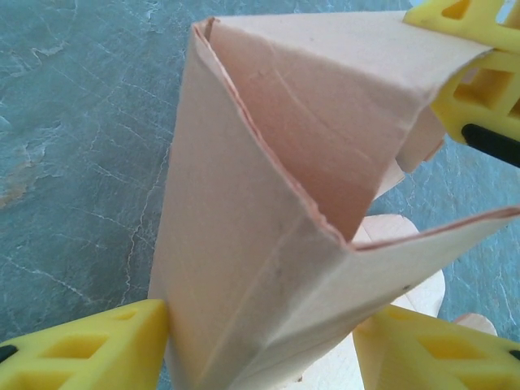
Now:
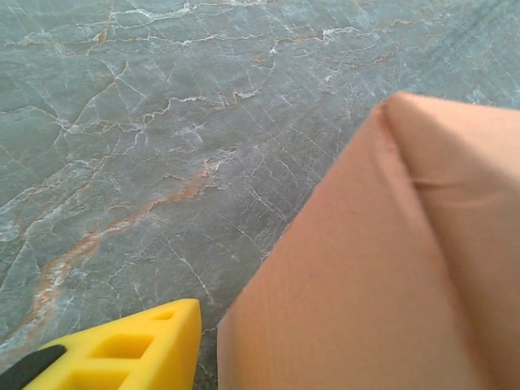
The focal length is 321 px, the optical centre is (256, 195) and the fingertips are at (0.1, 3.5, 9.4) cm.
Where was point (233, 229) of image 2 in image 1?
[88, 216]
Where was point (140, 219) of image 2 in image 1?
out of view
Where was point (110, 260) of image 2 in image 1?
out of view
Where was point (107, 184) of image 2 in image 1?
out of view
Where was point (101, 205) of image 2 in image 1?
out of view
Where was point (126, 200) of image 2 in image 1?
out of view
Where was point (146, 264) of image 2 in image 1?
out of view
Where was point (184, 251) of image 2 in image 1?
[34, 262]
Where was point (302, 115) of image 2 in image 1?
[131, 65]
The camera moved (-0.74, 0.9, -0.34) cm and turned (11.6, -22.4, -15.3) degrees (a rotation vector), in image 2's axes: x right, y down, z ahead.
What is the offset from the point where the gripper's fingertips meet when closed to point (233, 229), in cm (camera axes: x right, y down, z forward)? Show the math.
Match in image 1: (88, 216)
Lens distortion: small
Without the rotation = (88, 216) rotated by (-11.6, 22.4, 15.3) degrees = (216, 251)
Disparity in y = 251 − 229 = 22 px
Pixels from centre = 251 − 195 = 56 px
Depth = (focal length × move down − pixels from centre × move ahead) ÷ disparity = (321 × 0.9 − 56 × (-0.34)) ÷ 22 = (288.9 − (-19.04)) ÷ 22 = 307.94 ÷ 22 = 14.0 cm
Right of the camera = (x − centre x) × depth ÷ focal length = (233 − 256) × 14.0 ÷ 321 = -1.0 cm
Down from the camera = (y − centre y) × depth ÷ focal length = (229 − 195) × 14.0 ÷ 321 = 1.5 cm
From the fingertips = (right, down, depth) − fingertips = (-1.0, 1.5, 14.0) − (0.1, 3.5, 9.4) = (-1.1, -2.0, 4.6) cm
Between the fingers? no
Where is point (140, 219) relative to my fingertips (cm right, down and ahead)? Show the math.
Match in image 1: out of view, so can't triangulate
Depth by eye ≈ 12.7 cm
Right of the camera = (x − centre x) × depth ÷ focal length = (140 − 256) × 12.7 ÷ 321 = -4.6 cm
Down from the camera = (y − centre y) × depth ÷ focal length = (219 − 195) × 12.7 ÷ 321 = 0.9 cm
From the fingertips = (right, down, depth) − fingertips = (-4.6, 0.9, 12.7) − (0.1, 3.5, 9.4) = (-4.7, -2.6, 3.3) cm
Between the fingers? no
